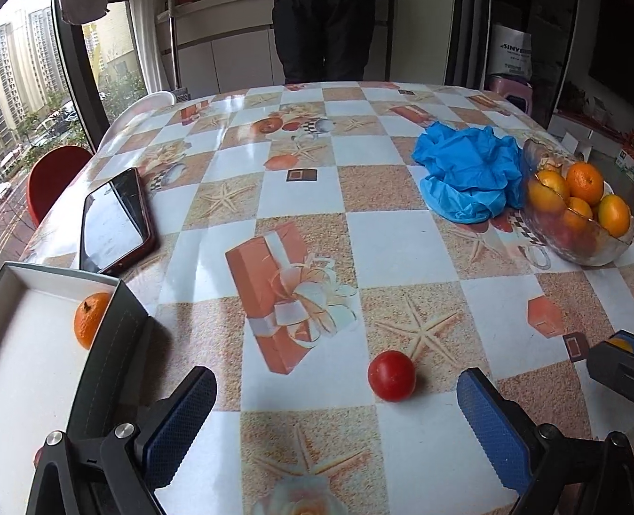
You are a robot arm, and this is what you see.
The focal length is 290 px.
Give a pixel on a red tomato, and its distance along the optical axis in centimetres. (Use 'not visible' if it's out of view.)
[392, 376], 11.1 centimetres
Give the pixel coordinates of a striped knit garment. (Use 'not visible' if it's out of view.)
not visible
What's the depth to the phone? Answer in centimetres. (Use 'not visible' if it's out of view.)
21.4
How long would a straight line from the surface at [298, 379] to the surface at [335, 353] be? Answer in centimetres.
2.2
